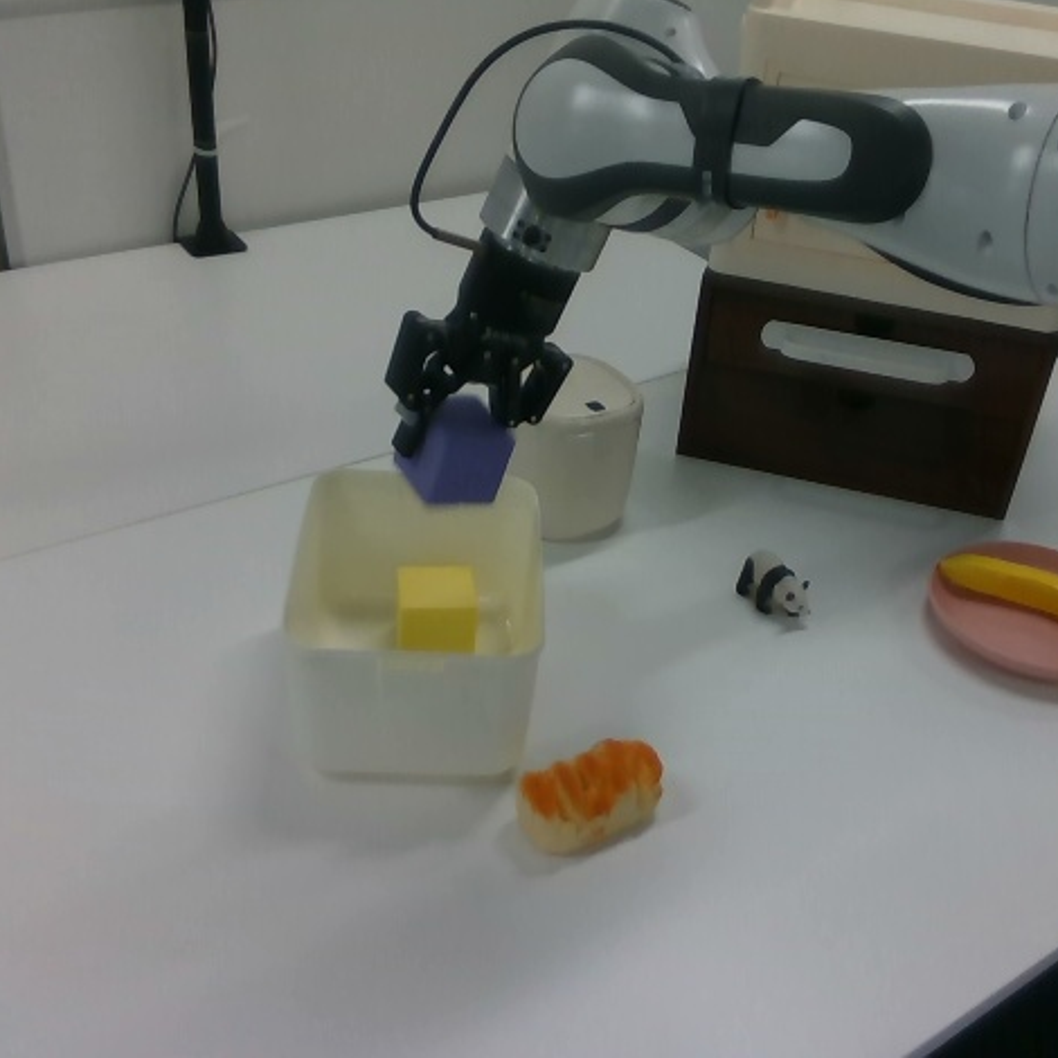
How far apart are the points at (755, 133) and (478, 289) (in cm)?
28.7
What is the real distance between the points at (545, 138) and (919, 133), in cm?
21.1
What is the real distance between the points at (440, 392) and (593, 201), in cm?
24.1
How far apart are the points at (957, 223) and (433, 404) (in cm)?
42.0
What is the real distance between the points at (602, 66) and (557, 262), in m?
0.190
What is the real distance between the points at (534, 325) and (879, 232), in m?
0.309
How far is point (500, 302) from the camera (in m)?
0.936
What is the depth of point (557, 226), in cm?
90.8
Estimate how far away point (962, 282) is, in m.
0.718
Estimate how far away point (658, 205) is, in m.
0.810
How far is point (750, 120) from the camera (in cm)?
71.1
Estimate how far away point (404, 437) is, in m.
0.986
